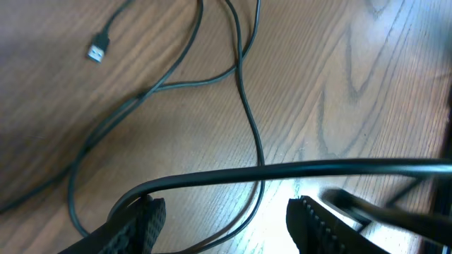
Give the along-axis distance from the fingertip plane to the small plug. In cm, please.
18.6
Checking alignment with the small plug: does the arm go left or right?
left
